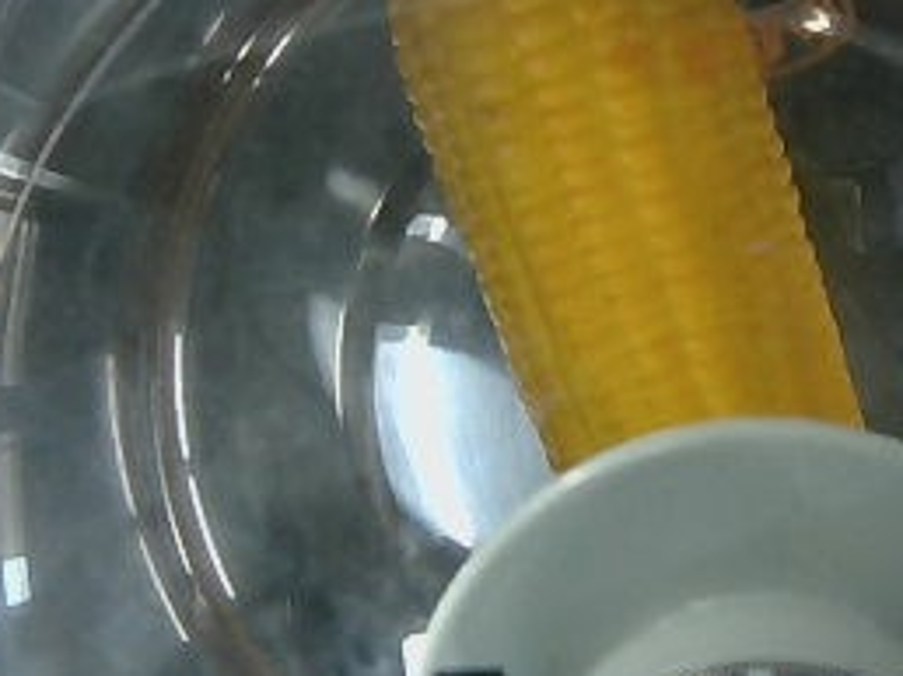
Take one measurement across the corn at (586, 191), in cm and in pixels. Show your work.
Real size ≈ 4.8 cm
Endpoints: (457, 227), (780, 137)
Size in pixels = √((780 - 457)² + (227 - 137)²) = 335 px
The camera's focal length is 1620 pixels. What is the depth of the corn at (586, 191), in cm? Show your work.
Distance from the camera = focal length · real size / size in pixels = 1620 · 4.8 / 335 = 23.2 cm
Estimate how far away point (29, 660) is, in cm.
21.6
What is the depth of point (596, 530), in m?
0.149
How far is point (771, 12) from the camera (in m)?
0.252
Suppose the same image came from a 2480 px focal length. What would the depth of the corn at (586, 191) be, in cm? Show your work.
Distance from the camera = focal length · real size / size in pixels = 2480 · 4.8 / 335 = 35.5 cm
